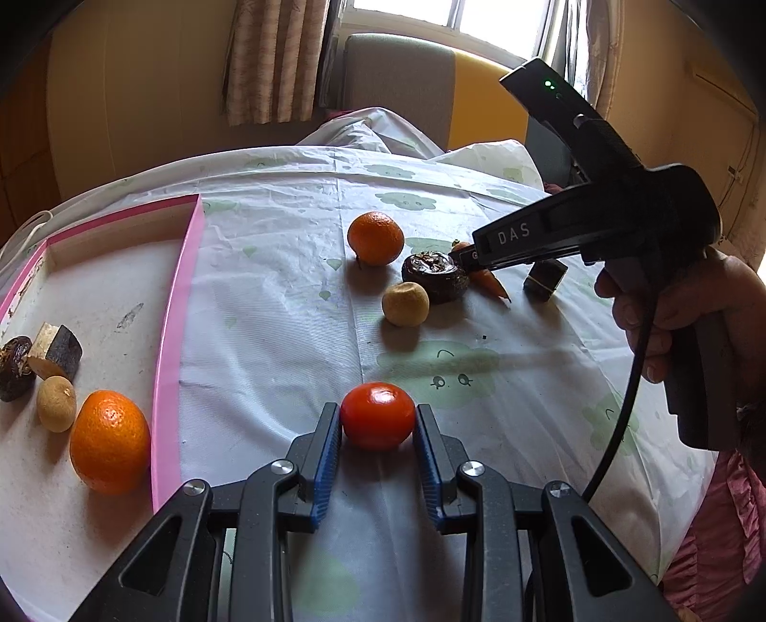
<question>Determine the vector, in cm, from the camera's origin to the carrot, with components along x right, y down, z forward.</question>
<answer>(7.8, -4.0, 20.1)</answer>
